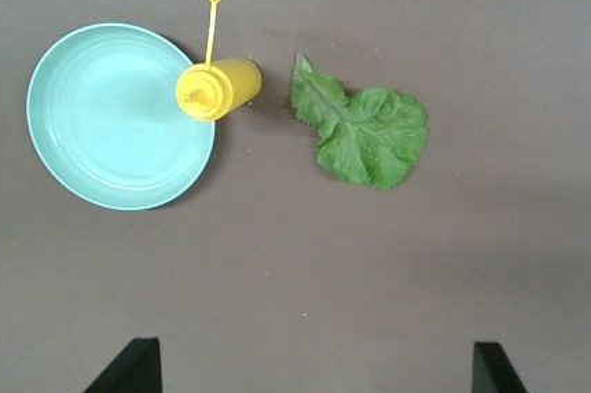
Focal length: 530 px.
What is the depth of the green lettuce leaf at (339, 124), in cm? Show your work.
Physical size ≈ 14.6 cm
Edge pixels: (292, 107), (419, 153)
Apparent size = √((419 − 292)² + (153 − 107)²) = 135 px
Distance = focal length × physical size / apparent size = 530 × 14.6 / 135 = 57.3 cm
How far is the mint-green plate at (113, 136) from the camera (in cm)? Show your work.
Physical size ≈ 19.8 cm
Edge pixels: (84, 28), (151, 207)
Apparent size = √((151 − 84)² + (207 − 28)²) = 191 px
Distance = focal length × physical size / apparent size = 530 × 19.8 / 191 = 54.9 cm
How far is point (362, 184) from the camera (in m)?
0.597
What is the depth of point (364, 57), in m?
0.566
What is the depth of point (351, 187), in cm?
59.8
